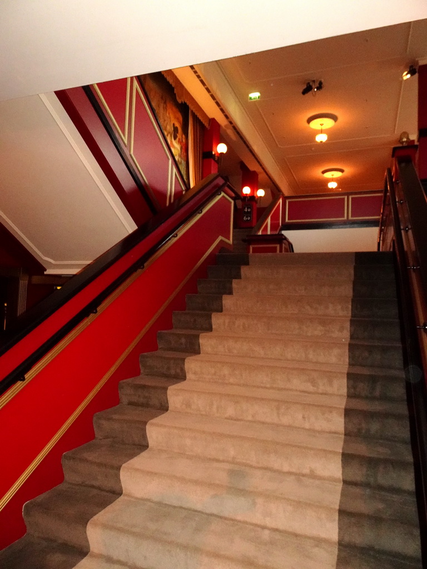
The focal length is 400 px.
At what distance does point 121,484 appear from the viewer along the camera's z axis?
219cm

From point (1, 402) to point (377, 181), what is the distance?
43.6 feet

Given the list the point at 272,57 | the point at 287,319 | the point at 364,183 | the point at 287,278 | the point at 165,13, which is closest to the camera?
the point at 165,13

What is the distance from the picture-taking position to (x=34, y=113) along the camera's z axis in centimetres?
292

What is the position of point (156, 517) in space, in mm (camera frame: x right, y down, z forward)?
(-283, 1155, 1974)

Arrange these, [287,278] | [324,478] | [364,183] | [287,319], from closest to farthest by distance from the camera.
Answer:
[324,478]
[287,319]
[287,278]
[364,183]

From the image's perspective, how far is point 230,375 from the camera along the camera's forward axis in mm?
2863

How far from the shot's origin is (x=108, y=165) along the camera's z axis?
3.44 meters

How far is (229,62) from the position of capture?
22.7ft

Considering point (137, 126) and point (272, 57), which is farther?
point (272, 57)

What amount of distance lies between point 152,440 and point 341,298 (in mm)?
1965

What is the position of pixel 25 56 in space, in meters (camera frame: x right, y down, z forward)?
(-0.89, -1.07, 1.88)

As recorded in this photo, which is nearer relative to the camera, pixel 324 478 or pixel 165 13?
pixel 165 13

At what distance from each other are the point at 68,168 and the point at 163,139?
5.07 ft

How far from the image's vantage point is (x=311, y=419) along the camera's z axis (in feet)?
7.82

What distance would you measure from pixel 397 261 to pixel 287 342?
1296 millimetres

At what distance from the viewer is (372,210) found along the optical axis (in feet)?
28.7

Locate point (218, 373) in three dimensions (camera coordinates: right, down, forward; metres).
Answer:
(0.03, 0.64, 2.89)

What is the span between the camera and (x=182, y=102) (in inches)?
277

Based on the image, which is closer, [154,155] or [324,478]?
[324,478]

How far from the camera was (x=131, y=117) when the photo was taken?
3.97m

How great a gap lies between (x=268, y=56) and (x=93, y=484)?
6891 mm

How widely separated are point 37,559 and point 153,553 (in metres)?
0.56
